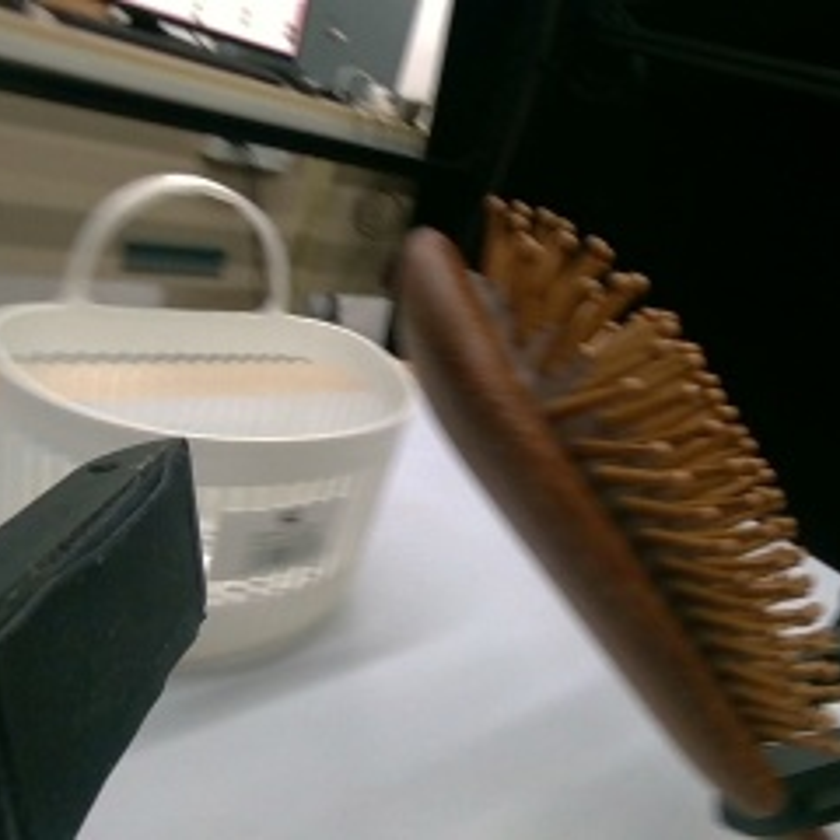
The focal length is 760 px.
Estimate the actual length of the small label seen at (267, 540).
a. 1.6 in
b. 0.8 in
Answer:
a. 1.6 in
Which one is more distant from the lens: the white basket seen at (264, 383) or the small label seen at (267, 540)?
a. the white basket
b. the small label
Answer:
a. the white basket
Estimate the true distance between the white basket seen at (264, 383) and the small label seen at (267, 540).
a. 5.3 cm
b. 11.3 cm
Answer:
b. 11.3 cm
